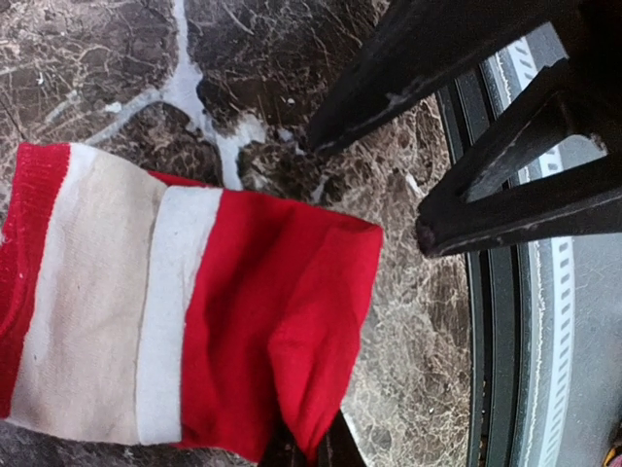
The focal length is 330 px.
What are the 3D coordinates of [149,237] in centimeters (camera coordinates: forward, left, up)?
(8.1, 4.0, -0.1)

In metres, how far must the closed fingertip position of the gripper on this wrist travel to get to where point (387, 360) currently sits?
0.043

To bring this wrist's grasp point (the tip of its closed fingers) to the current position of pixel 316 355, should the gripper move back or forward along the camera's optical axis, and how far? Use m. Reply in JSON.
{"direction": "back", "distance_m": 0.025}

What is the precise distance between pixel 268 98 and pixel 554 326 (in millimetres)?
216

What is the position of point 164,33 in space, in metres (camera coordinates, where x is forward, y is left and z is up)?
(0.095, 0.048, 0.070)

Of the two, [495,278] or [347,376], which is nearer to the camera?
[347,376]

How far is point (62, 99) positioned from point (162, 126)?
0.037 meters

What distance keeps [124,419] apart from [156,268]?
0.044 meters

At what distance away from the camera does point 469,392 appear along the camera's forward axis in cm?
14.1

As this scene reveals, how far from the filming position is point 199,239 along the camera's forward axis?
84mm

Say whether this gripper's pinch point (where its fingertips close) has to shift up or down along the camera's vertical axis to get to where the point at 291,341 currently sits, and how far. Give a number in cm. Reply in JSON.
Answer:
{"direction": "up", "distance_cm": 3.2}

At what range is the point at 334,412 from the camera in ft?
0.229

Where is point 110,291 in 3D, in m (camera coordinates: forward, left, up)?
(0.076, 0.050, -0.015)

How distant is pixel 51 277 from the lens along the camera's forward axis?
0.223 ft

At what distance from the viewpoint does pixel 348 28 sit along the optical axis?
0.124 m

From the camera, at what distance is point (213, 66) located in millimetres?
101

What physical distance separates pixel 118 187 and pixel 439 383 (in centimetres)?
14.7

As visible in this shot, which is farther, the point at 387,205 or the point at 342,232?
the point at 387,205

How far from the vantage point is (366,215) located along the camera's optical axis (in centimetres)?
12.1

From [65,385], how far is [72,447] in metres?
0.036

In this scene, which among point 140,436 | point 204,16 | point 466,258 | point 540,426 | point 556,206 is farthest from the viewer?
point 540,426

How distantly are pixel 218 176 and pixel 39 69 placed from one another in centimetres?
7.6

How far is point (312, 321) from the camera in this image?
67mm

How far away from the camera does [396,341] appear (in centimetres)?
12.3

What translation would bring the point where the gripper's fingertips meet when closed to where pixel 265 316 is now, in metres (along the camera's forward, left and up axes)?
(-0.011, 0.012, 0.034)

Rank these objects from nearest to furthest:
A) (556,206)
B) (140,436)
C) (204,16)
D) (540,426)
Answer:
(556,206)
(140,436)
(204,16)
(540,426)

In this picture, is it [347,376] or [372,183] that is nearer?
[347,376]
